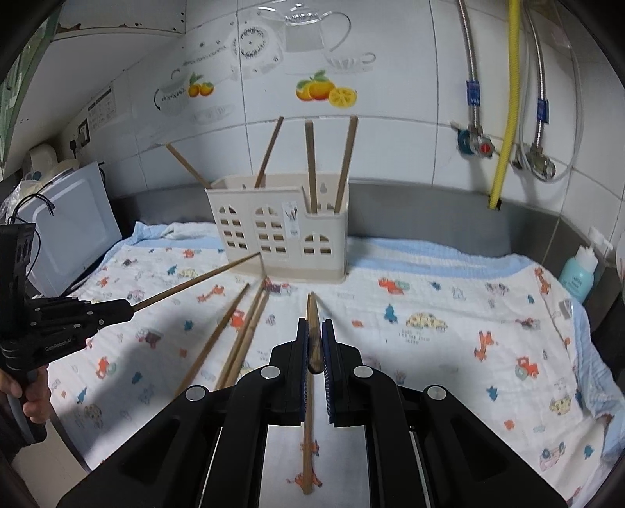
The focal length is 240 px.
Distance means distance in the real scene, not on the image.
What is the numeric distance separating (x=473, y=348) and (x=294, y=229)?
0.272 metres

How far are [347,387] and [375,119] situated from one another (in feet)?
1.265

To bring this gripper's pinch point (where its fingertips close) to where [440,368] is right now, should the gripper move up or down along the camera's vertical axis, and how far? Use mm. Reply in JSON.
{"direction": "down", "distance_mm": 75}

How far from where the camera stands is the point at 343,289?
1.106 ft

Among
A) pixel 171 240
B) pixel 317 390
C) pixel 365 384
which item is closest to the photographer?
pixel 365 384

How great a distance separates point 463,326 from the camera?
0.256m

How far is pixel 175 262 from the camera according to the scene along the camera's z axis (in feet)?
1.379

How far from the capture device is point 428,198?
1.171 feet

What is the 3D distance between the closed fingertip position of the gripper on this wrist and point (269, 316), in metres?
0.183

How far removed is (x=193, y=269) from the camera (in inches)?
15.62

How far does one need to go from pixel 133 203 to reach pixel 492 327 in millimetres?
822

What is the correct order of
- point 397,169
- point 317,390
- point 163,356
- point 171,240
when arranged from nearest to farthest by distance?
point 317,390 → point 163,356 → point 397,169 → point 171,240

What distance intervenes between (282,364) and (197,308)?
0.284 meters

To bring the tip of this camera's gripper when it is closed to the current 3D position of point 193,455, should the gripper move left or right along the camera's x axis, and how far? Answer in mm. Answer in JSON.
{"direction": "left", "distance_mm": 32}

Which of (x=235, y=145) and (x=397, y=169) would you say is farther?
(x=235, y=145)

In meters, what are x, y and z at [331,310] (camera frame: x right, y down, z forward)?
(0.024, 0.057, 0.306)

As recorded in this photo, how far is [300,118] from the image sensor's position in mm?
352

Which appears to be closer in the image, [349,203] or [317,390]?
[317,390]

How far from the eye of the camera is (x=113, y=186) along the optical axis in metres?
0.530

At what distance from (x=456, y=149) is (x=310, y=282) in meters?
0.329

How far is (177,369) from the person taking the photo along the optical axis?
0.236m

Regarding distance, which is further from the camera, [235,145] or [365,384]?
[235,145]

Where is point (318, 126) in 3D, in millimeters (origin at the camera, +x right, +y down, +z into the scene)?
(10, -233, 356)

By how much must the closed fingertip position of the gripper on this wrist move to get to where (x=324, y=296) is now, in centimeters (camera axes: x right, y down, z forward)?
(1.6, 0.5, 19.6)

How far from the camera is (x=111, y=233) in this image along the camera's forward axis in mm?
490

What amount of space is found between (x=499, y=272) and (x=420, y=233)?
16.6 cm

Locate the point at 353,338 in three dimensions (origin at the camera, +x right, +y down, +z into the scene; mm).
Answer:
(48, 84, 266)
